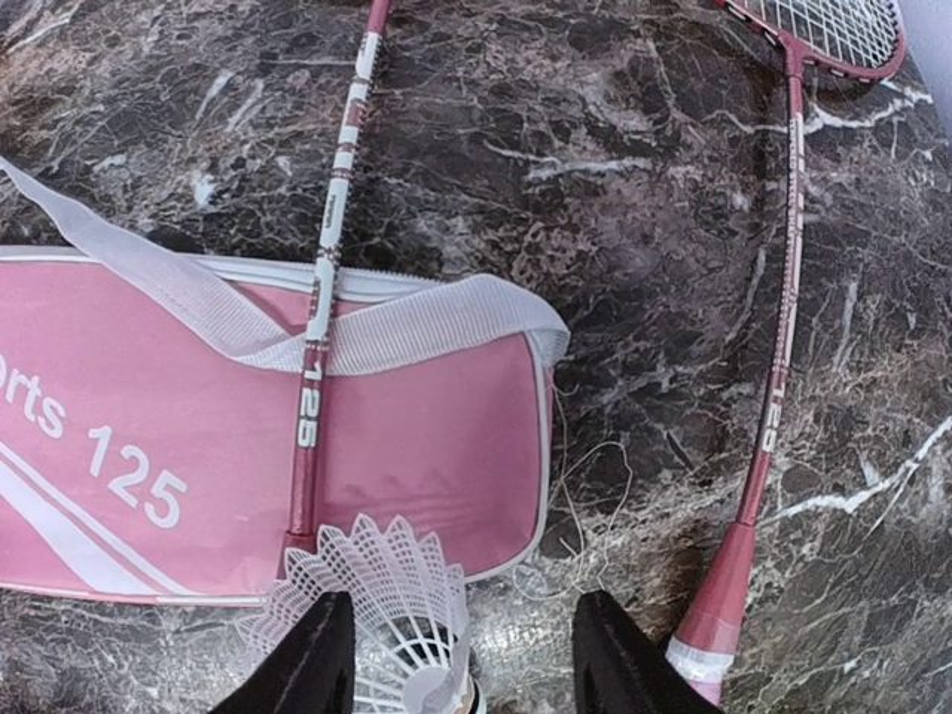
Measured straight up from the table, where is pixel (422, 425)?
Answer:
0.015 m
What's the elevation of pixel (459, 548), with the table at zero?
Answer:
0.016 m
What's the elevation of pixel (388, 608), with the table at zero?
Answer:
0.035 m
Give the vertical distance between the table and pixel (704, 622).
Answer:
0.021 m
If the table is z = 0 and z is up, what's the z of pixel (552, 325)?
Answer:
0.020 m
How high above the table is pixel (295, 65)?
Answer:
0.000 m
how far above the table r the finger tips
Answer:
0.060 m
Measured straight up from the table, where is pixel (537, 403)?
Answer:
0.022 m
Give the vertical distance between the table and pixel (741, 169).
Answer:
0.000 m
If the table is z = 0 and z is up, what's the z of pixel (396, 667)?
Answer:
0.038 m
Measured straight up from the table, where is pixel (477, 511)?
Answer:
0.017 m
